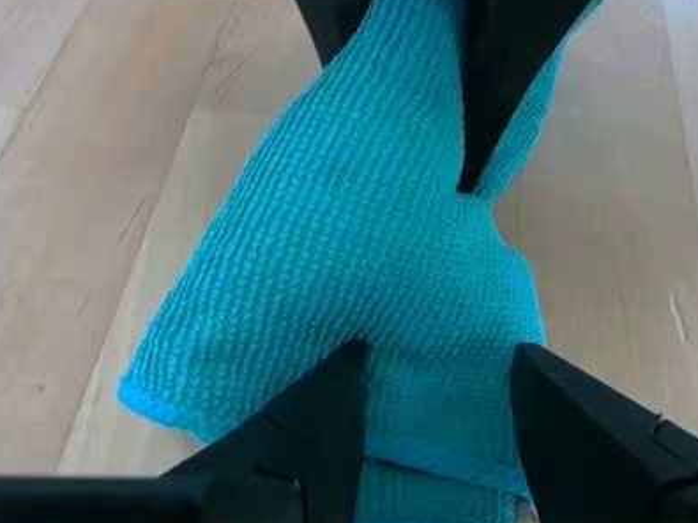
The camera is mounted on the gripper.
I'd like to know which is nearer the camera: point (559, 492) or the teal towel at (349, 251).
point (559, 492)
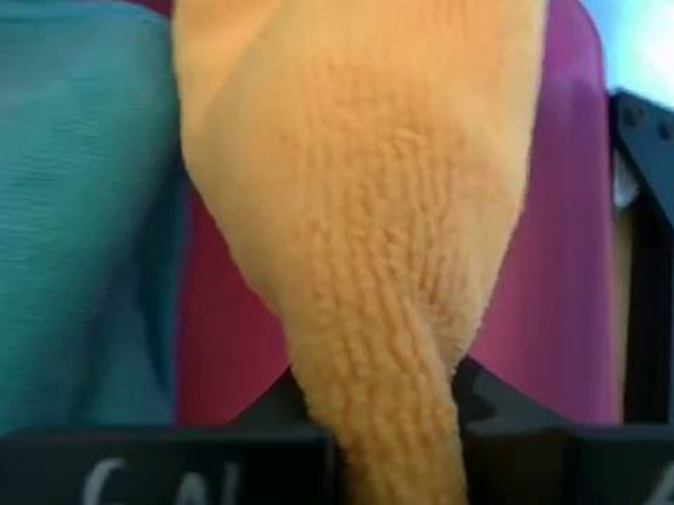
I'd like to know which is nearer the camera: point (354, 484) or point (577, 429).
point (577, 429)
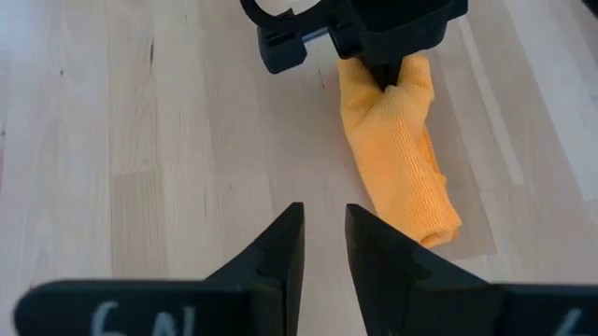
I'd like to know which is nearer the camera: point (561, 66) or the rolled orange towel at (400, 148).
rolled orange towel at (400, 148)
